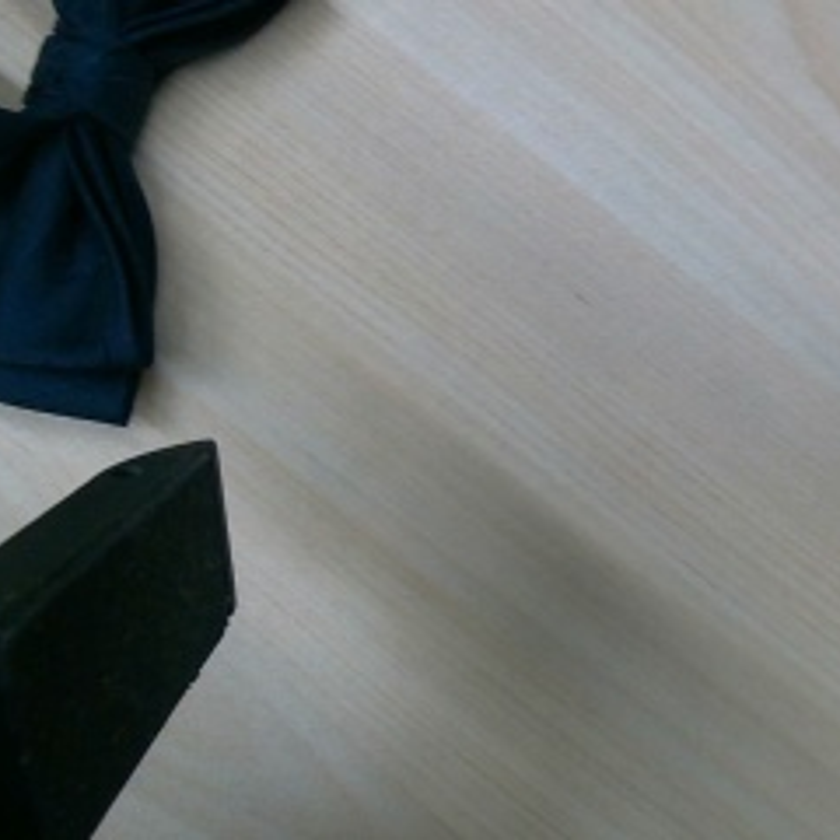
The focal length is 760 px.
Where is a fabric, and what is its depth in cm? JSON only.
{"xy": [12, 264], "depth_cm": 13.1}
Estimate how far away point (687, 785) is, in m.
0.149
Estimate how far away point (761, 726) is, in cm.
15.1
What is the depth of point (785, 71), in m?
0.161
